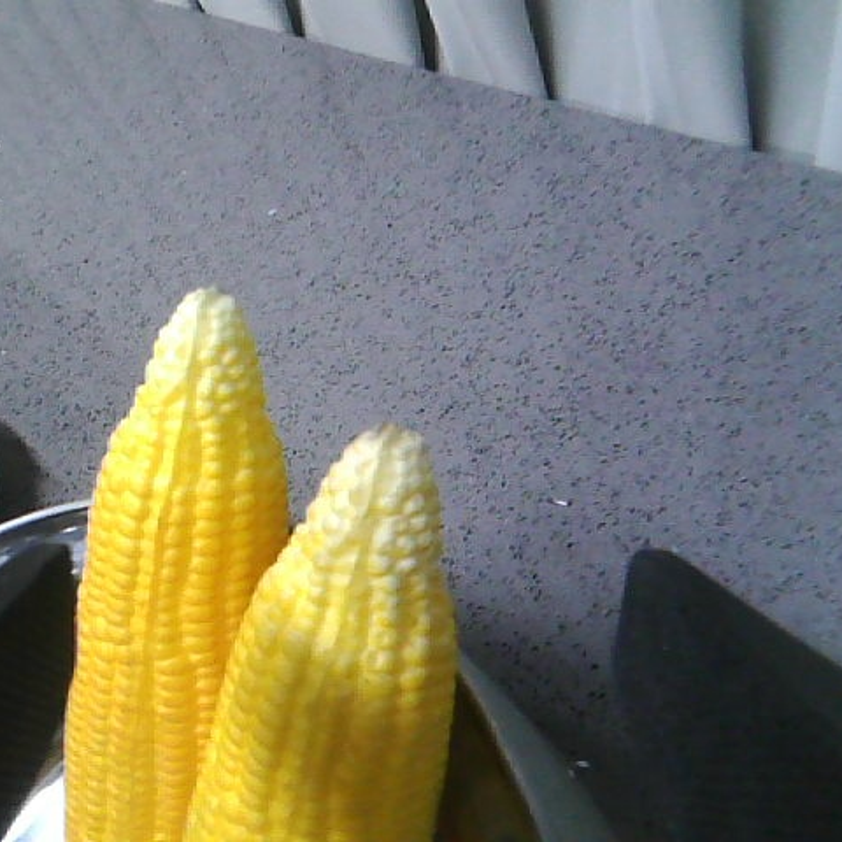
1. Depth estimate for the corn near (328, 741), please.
0.146 m
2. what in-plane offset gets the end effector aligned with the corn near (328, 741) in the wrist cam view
left by 0.004 m, down by 0.036 m
